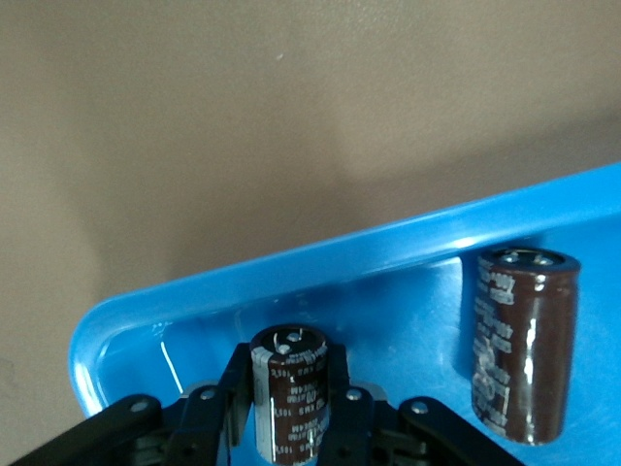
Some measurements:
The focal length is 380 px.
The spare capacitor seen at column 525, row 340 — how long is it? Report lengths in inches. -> Roughly 2.6 inches at its longest.
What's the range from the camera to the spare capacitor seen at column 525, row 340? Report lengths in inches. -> The camera is 4.7 inches from the spare capacitor seen at column 525, row 340.
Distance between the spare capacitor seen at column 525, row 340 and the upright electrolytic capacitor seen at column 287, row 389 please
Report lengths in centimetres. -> Around 8.1 centimetres, point to point.
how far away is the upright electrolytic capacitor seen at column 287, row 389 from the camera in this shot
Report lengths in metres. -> 0.130 metres, roughly.
